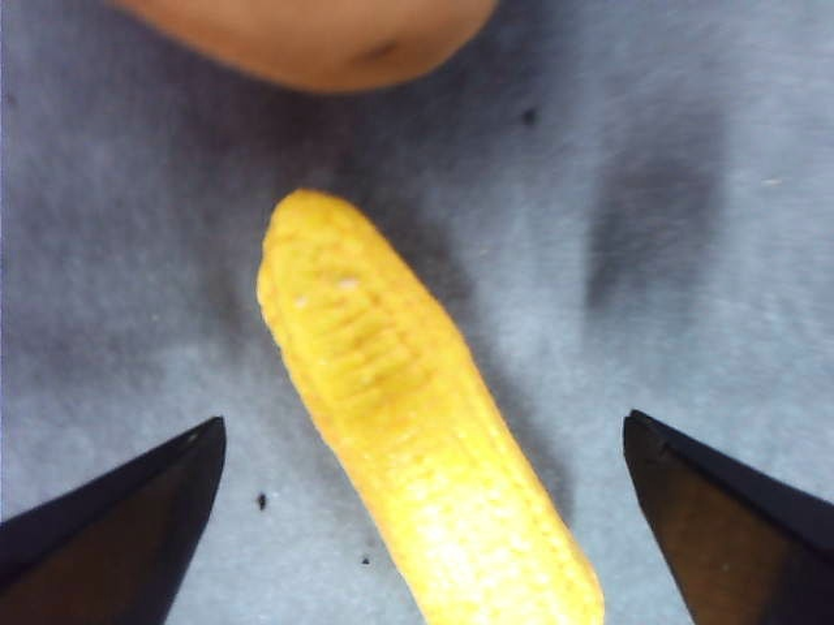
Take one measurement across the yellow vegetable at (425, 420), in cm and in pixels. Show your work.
Real size ≈ 3.7 cm
Opposite edges: (343, 467), (486, 387)
Size in pixels = sqrt((486 - 343)^2 + (467 - 387)^2) = 164 px
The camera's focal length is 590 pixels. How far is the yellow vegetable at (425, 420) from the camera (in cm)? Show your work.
Distance = focal length * real size / size in pixels = 590 * 3.7 / 164 = 13.3 cm
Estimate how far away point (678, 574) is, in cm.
10.9
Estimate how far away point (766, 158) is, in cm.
16.9
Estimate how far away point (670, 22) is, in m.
0.16
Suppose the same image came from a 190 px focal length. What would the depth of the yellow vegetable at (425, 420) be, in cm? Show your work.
Distance = focal length * real size / size in pixels = 190 * 3.7 / 164 = 4.3 cm
